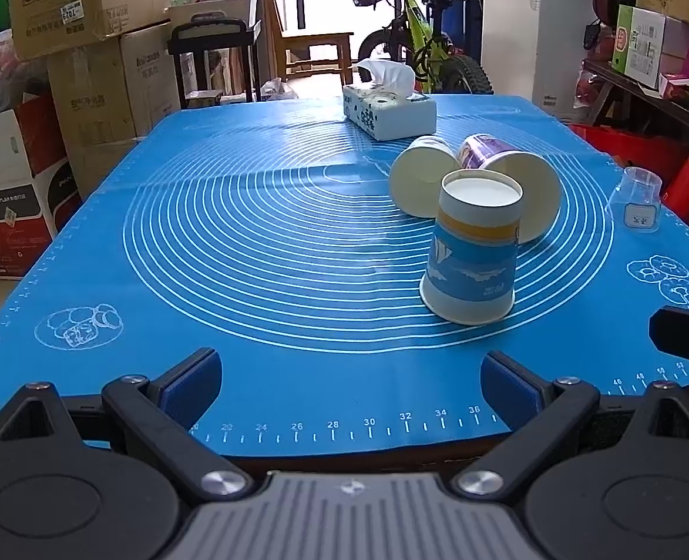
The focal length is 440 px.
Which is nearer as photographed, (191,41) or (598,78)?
(191,41)

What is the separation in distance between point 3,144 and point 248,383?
3.478 ft

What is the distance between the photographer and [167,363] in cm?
26.6

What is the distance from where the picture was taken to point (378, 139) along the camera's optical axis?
21.69 inches

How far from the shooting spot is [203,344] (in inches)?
11.04

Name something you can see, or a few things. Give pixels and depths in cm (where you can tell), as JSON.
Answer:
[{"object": "tissue box", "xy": [387, 106], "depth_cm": 52.7}, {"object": "blue mat", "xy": [246, 242], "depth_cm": 37.5}, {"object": "clear plastic cup", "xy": [635, 197]}, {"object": "blue-and-yellow paper cup", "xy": [473, 251], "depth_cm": 25.6}]

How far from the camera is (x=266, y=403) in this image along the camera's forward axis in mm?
242

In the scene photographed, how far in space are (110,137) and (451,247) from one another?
3.105 feet

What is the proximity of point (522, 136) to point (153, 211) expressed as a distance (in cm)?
49.7

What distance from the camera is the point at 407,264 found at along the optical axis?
1.120 feet

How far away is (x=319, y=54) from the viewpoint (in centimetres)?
267.7

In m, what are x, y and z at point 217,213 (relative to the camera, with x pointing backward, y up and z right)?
(-0.421, 0.065, -0.127)

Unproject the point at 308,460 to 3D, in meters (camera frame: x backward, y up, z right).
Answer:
(-0.214, -0.094, -0.019)

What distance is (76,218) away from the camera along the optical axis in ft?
1.407

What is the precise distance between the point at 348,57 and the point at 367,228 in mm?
1798

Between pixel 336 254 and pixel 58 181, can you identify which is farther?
pixel 58 181

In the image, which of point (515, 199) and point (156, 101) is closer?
point (515, 199)

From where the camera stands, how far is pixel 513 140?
555mm
